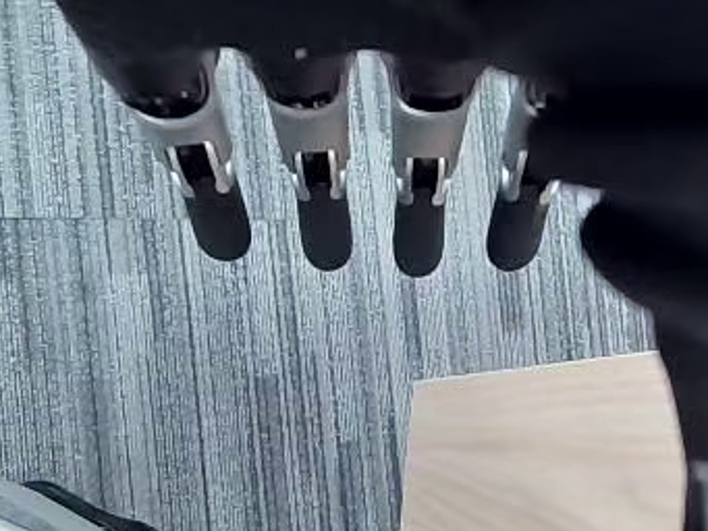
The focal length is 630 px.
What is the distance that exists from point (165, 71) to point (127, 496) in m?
0.524

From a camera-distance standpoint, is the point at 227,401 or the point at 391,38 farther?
the point at 227,401

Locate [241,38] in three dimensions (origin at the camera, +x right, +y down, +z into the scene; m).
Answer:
(-0.012, -0.025, 0.079)

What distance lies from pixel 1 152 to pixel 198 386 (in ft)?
0.837

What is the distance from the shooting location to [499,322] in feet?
2.287

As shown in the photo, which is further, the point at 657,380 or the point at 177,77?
the point at 657,380

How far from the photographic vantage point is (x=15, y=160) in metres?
0.588

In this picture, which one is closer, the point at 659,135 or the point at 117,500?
the point at 659,135

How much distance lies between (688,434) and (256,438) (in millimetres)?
567

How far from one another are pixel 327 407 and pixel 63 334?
24.3 centimetres

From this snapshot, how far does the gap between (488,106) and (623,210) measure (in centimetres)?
72.6

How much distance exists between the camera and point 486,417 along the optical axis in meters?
0.441

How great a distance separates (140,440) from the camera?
1.848ft

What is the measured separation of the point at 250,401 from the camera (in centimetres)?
59.9

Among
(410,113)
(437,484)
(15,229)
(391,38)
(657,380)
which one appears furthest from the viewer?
(15,229)

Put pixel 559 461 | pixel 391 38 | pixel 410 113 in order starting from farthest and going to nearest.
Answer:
pixel 559 461, pixel 410 113, pixel 391 38

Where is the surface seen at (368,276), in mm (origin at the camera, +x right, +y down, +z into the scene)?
(16, 13, 662)

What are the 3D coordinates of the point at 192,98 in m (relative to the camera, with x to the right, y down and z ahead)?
(-0.030, -0.030, 0.129)

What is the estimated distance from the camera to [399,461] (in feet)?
2.058

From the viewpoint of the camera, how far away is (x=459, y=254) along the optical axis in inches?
27.57

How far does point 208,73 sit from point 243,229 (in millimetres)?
56

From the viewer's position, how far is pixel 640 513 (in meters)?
0.279

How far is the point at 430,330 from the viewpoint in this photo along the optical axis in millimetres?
670
